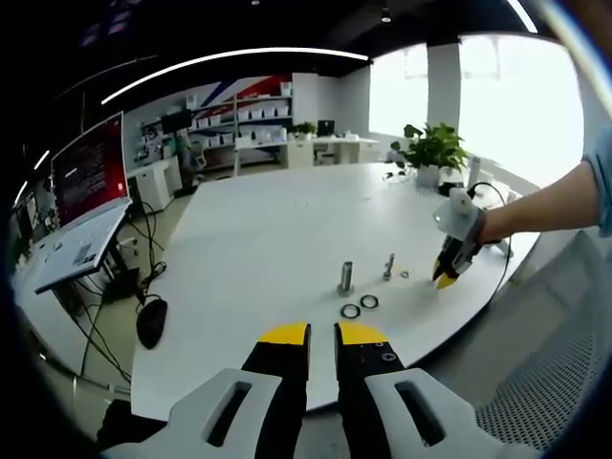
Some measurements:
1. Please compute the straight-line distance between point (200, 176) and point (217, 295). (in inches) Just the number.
186.3
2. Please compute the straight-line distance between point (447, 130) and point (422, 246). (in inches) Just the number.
27.9
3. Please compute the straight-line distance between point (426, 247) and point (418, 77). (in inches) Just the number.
134.8
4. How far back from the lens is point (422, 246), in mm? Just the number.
491
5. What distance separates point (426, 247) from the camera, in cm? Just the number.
48.5
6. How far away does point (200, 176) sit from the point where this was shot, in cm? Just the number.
403.8
